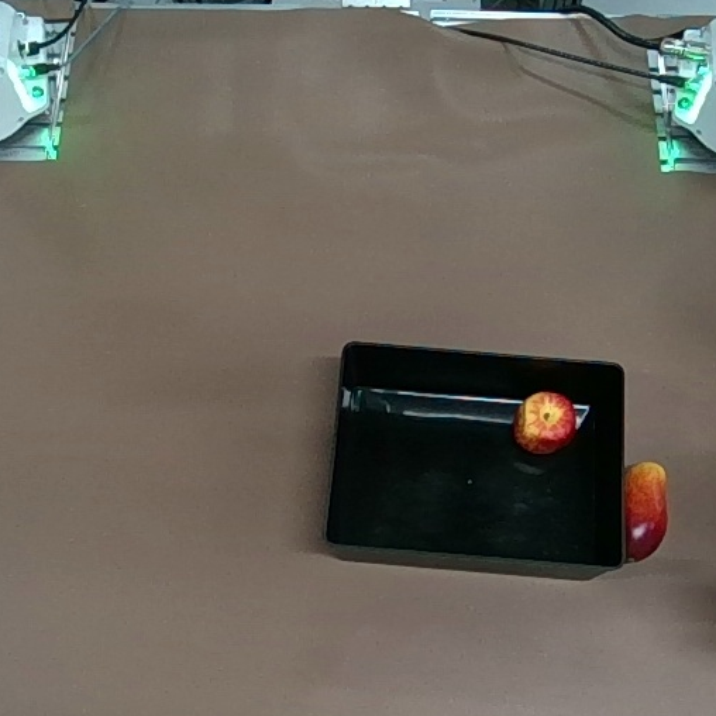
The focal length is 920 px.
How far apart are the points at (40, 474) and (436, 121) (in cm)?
70.4
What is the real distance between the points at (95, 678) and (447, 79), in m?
0.914
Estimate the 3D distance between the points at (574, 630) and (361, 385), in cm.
38.9
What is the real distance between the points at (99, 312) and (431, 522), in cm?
50.7
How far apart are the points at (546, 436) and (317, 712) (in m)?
0.409
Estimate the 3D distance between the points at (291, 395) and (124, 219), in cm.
34.4
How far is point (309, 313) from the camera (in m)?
1.184
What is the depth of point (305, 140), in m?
1.255
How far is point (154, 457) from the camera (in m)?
1.121
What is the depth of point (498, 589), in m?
1.067
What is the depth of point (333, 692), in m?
1.030
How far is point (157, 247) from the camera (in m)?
1.213
